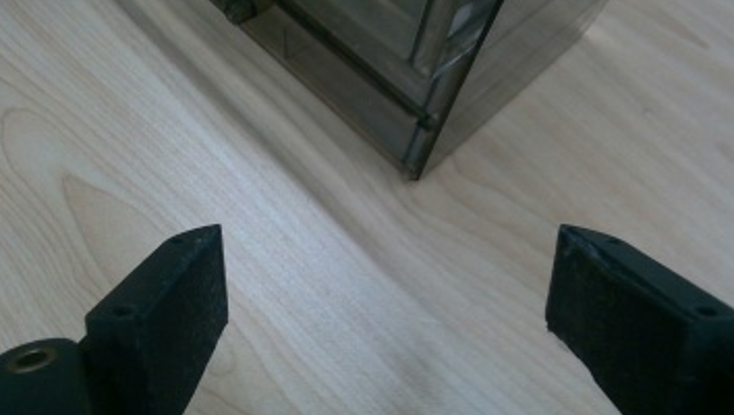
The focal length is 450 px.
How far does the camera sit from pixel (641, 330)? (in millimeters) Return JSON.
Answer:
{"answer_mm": 73}
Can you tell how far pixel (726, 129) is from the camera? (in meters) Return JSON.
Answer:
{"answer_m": 0.22}
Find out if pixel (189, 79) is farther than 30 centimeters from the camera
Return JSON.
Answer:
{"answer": false}
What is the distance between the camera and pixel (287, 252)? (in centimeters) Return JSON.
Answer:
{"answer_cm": 17}
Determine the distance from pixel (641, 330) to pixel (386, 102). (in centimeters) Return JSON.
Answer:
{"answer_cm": 12}
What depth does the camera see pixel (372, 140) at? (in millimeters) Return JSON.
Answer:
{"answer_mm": 190}
